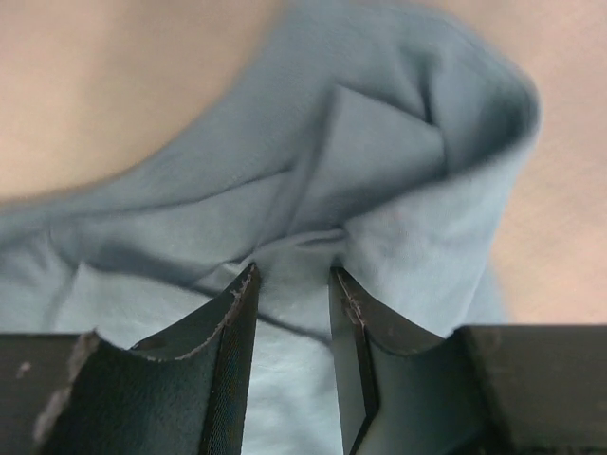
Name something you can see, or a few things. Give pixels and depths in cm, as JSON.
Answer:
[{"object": "cloth", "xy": [379, 161], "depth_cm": 14.1}]

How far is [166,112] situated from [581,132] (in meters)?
0.166

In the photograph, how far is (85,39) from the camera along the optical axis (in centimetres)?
11.1

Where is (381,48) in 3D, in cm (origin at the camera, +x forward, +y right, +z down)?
(12.2, 2.6, -6.0)

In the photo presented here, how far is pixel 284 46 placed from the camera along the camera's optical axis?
0.389 ft

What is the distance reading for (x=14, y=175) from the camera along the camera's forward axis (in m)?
0.123

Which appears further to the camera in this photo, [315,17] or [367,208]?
[367,208]

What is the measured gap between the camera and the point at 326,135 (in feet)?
0.432

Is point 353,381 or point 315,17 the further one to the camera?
point 315,17

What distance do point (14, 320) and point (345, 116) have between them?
5.78 inches

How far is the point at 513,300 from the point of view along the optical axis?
0.618ft

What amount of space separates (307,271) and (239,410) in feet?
0.229

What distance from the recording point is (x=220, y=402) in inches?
2.85

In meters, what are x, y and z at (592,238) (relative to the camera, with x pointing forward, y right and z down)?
(0.181, 0.141, 0.004)

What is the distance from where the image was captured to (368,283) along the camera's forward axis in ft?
0.527

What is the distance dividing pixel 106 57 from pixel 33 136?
3.5 centimetres

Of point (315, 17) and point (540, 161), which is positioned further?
point (540, 161)

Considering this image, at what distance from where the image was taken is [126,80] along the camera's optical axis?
0.385 feet
